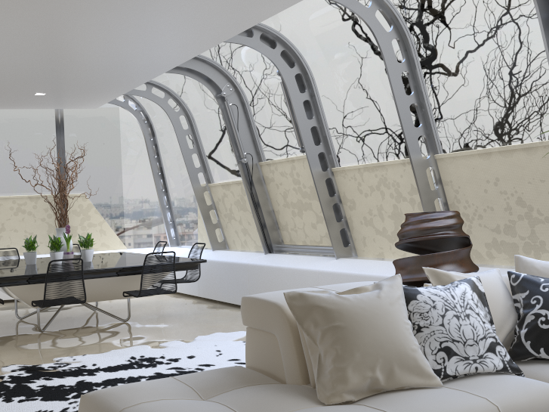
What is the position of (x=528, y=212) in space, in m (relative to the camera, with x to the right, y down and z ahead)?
(2.05, 0.06, 5.50)

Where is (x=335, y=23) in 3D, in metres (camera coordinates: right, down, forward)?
(0.59, -1.75, 6.49)

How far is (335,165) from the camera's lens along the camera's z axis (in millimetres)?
7440

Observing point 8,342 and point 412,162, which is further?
point 8,342

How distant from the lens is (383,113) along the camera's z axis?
21.6ft

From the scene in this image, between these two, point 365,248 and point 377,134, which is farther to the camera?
point 365,248

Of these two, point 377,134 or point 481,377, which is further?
point 377,134

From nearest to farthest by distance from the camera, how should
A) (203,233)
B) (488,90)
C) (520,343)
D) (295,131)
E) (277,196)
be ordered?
1. (520,343)
2. (488,90)
3. (295,131)
4. (277,196)
5. (203,233)

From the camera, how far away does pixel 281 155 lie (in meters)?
8.30

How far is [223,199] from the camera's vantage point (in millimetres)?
9823

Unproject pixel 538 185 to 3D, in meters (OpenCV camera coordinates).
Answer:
(2.06, -0.16, 5.34)

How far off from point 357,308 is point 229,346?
141 inches

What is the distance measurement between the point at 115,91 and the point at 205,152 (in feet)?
6.27

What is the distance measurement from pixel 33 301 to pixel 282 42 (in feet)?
12.4

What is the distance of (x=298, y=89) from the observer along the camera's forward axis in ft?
23.9

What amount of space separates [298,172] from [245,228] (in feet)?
6.14

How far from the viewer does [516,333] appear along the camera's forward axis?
3503 mm

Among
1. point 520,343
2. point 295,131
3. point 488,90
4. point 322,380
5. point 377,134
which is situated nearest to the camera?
point 322,380

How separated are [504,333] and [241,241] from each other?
6.53 m

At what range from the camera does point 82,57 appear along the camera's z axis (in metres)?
6.58

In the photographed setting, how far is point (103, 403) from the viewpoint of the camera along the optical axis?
3.00 m

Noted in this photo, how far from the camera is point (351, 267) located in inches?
276

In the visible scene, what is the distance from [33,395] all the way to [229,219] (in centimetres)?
527
